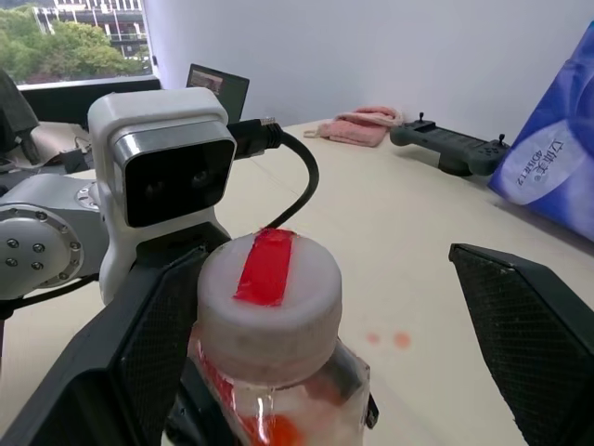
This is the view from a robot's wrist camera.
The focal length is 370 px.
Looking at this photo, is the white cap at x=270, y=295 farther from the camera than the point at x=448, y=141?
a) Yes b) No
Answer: b) No
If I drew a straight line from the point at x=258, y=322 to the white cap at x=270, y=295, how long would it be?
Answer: 0.7 cm.
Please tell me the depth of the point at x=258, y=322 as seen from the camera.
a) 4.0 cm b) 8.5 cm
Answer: b) 8.5 cm
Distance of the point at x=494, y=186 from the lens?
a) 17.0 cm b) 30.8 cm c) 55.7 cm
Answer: c) 55.7 cm
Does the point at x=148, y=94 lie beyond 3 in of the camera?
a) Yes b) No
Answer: a) Yes
